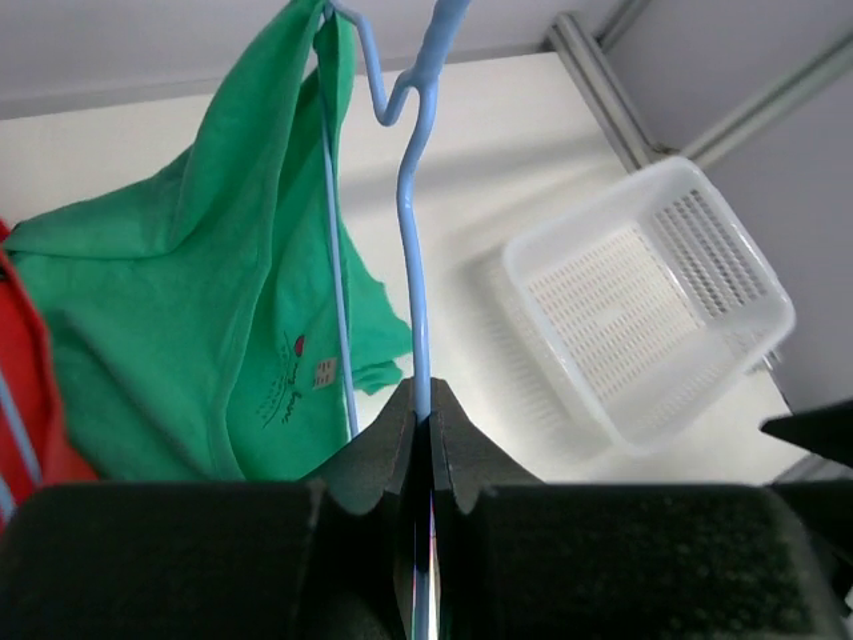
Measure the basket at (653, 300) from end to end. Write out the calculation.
Actual size ≈ 26.0 cm
Edge pixels: (587, 205), (708, 404)
Size in the image = √((708 − 587)² + (404 − 205)²) = 233 px
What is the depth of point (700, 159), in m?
0.690
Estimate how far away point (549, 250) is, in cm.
63.3
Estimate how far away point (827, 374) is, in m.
0.740
